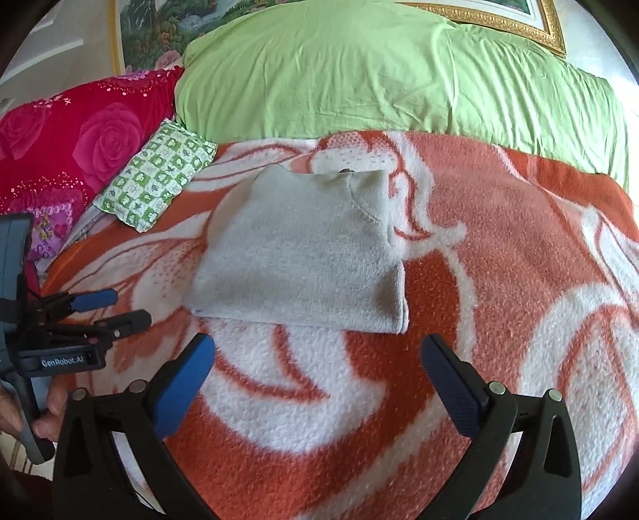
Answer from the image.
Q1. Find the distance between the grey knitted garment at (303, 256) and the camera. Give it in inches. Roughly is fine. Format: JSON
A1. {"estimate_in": 10}

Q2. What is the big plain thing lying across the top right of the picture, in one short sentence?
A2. It looks like a large light green pillow.

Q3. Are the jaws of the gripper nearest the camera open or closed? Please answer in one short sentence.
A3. The jaws are open, with a wide gap between them.

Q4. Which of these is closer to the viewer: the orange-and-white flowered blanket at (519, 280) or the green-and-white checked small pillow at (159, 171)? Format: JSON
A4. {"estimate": "orange-and-white flowered blanket"}

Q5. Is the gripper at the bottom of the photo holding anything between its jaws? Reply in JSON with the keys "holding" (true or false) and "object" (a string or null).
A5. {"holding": false, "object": null}

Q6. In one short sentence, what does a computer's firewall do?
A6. A firewall monitors network traffic and blocks connections that its rules do not allow.

